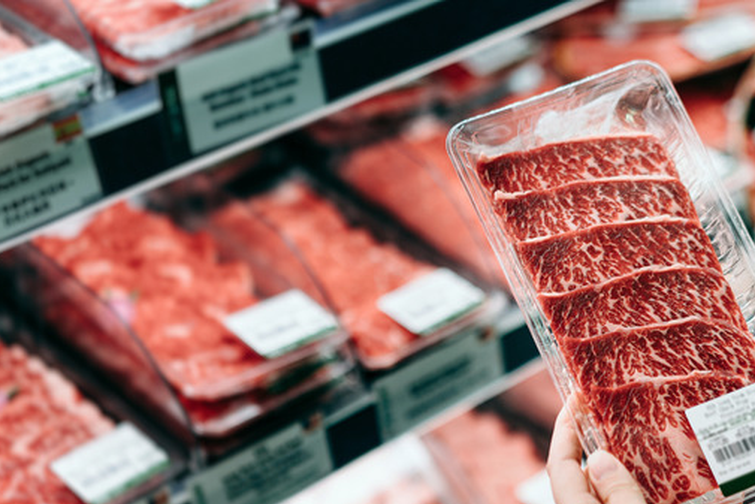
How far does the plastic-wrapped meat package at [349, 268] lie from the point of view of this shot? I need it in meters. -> 1.06 meters.
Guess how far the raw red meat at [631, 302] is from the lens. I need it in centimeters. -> 78 centimeters.
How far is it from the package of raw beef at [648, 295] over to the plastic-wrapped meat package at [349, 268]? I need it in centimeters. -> 35 centimeters.
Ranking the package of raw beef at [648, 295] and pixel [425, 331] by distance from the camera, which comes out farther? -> Pixel [425, 331].
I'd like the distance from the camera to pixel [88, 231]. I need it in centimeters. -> 104 centimeters.
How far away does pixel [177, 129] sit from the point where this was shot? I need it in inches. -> 31 inches.
